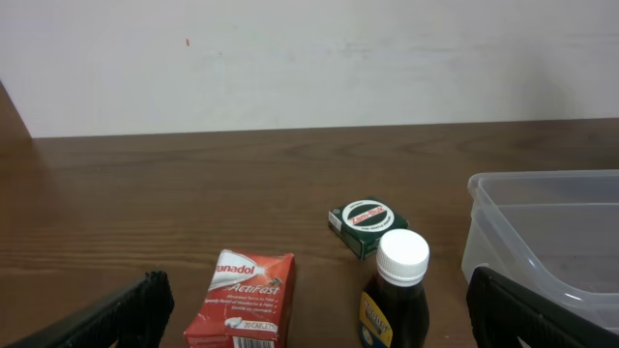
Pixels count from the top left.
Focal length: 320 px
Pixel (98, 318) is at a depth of 6.5 cm.
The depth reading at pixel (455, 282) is 29.8 cm.
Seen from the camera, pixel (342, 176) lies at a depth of 46.9 cm.
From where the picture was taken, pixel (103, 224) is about 39.4 cm away.
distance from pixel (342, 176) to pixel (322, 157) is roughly 6.8 cm
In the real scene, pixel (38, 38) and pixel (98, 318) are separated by 72.4 cm, point to point.
